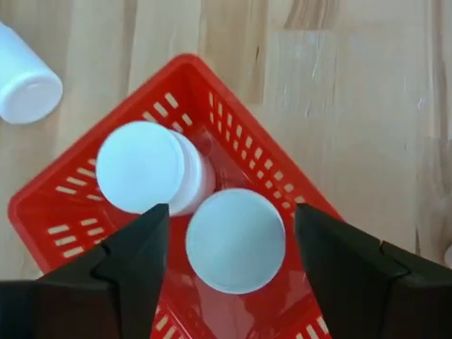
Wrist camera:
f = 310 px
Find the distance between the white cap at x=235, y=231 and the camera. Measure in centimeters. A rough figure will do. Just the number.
11

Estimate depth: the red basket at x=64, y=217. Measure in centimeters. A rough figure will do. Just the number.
16

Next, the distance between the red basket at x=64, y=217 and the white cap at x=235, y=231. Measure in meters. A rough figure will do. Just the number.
0.10

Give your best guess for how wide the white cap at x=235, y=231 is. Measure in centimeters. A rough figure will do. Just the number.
3

